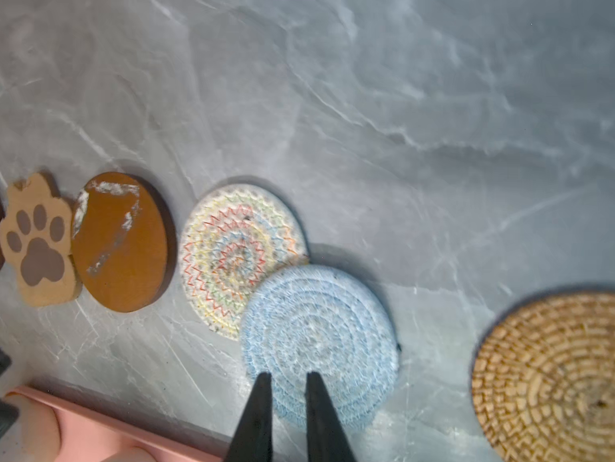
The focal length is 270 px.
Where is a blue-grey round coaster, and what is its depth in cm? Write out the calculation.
Position in the image: (314, 319)
Endpoints: (241, 345), (396, 348)
Size in the image = sqrt((396 - 241)^2 + (348 - 345)^2) = 155 px
Physical size: about 10.2 cm
Distance = focal length * physical size / size in the image = 270 * 10.2 / 155 = 17.8 cm
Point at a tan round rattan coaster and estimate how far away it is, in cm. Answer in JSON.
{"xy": [580, 367], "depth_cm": 13.5}
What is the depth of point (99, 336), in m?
0.256
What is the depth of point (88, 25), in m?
0.229
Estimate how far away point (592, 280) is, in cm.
13.4
